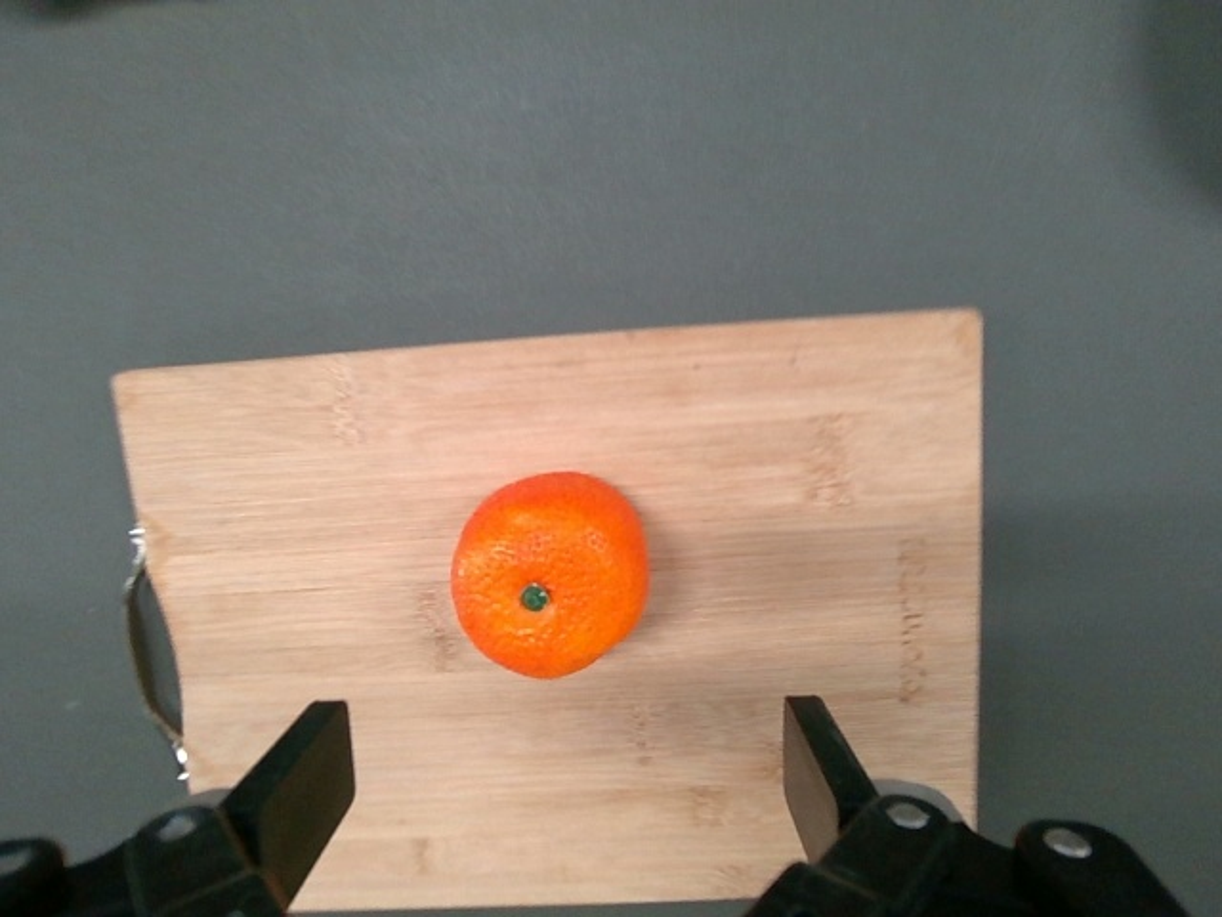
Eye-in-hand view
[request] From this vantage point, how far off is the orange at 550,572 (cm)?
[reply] 23.7 cm.
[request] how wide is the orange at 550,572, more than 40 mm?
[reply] Yes.
